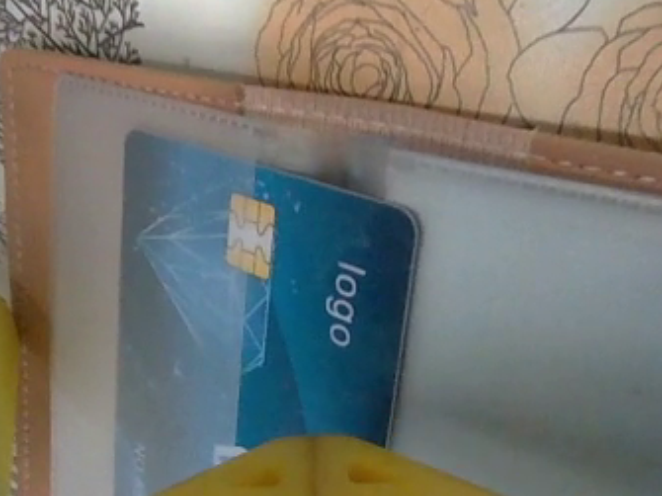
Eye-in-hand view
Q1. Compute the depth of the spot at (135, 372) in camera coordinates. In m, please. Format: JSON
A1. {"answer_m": 0.143}

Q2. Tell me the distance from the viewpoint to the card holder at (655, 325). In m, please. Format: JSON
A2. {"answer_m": 0.092}

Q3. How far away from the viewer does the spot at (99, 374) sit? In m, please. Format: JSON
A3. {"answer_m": 0.149}

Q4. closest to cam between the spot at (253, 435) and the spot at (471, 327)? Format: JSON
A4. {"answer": "spot at (471, 327)"}

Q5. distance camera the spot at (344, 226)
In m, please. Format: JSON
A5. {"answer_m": 0.109}

